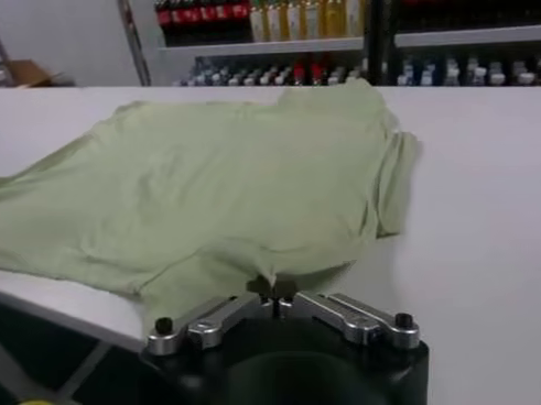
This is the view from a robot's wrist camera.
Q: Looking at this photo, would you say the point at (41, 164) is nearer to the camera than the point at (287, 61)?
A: Yes
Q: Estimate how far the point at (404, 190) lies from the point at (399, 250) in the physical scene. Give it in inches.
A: Approx. 3.8 in
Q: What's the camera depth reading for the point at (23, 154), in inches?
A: Approx. 25.1 in
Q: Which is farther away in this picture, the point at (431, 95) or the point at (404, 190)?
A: The point at (431, 95)
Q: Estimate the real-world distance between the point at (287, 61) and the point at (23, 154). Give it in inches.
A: Approx. 50.1 in
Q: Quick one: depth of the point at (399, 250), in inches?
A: Approx. 14.2 in
